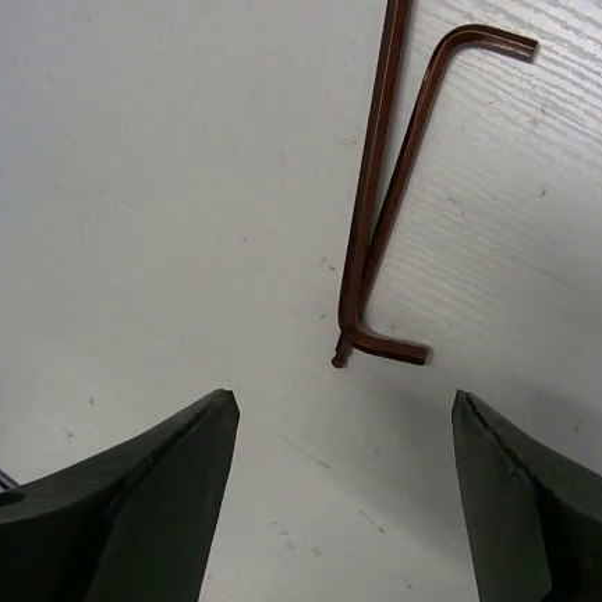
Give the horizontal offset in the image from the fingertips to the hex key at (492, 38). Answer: Right 0.049m
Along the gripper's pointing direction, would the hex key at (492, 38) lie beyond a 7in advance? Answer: No
